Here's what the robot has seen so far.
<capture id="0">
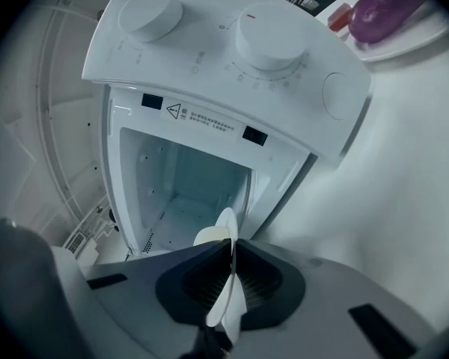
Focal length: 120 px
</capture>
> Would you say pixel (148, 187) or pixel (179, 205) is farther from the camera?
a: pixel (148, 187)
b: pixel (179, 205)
b
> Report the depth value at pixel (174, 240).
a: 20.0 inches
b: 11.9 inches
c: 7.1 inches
b
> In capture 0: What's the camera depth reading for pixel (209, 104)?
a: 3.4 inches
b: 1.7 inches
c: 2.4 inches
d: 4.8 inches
a
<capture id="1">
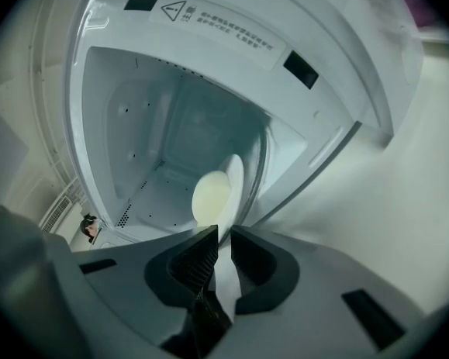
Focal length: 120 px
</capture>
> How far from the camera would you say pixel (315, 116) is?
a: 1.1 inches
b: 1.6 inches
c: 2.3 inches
c
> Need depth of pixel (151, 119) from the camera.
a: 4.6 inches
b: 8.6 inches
b
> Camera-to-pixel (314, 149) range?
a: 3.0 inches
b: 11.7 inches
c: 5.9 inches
a
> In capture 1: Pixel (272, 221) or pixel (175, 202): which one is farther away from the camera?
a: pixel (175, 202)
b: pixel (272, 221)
a
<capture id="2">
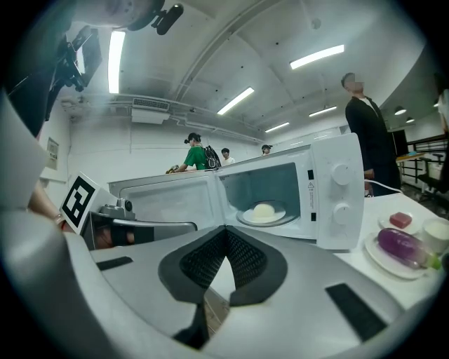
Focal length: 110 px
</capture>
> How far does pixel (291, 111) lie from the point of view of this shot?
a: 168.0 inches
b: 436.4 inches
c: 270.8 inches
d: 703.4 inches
a
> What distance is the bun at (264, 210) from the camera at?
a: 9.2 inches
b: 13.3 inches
b
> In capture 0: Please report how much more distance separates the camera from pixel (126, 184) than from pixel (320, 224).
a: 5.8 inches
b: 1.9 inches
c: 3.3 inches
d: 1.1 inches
b
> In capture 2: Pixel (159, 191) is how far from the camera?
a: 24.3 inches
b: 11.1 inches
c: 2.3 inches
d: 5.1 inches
b
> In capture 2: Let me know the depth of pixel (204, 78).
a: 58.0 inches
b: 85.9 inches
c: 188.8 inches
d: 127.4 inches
b
